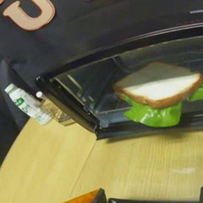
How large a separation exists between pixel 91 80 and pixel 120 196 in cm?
26.6

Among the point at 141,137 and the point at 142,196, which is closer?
the point at 142,196

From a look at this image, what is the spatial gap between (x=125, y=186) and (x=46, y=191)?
0.238m

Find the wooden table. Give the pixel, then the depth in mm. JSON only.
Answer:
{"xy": [152, 155], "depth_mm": 301}

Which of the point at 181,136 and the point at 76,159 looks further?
the point at 76,159

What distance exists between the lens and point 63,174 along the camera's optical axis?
0.413 m

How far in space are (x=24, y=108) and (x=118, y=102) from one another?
0.426 metres

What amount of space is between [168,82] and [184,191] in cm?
18.9

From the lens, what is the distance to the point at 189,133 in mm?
284

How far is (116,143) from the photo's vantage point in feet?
1.238

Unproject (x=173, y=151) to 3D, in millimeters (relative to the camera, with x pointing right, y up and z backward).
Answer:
(118, -95, -280)

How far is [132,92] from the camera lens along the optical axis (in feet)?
0.922

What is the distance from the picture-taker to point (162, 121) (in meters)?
0.223

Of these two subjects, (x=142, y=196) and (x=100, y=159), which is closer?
(x=142, y=196)

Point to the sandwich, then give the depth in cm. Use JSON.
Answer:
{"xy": [161, 91], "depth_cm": 24.0}

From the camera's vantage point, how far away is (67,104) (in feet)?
1.146

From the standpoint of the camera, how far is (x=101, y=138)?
38.7 centimetres

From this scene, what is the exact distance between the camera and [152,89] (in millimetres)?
257

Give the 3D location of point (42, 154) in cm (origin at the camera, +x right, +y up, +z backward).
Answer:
(-19.4, -18.0, -54.3)
